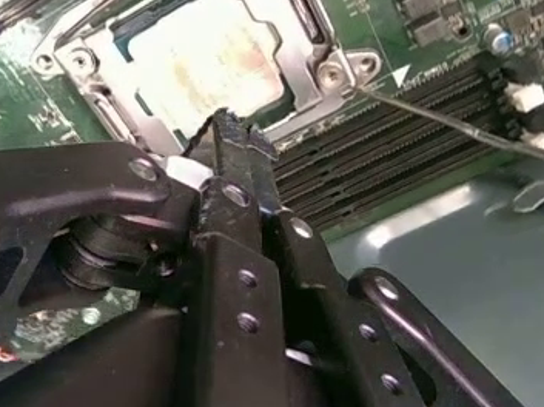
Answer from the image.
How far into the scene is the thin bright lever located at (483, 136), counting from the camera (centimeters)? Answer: 22.6 cm.
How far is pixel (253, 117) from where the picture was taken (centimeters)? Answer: 21.3 cm.
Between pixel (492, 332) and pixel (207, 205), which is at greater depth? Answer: Pixel (492, 332).
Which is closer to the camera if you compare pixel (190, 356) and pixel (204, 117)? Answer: Pixel (190, 356).
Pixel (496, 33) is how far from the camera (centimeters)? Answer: 20.8 cm.
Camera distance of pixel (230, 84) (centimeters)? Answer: 20.2 cm.
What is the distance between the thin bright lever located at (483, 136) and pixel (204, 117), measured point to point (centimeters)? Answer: 9.9 cm.
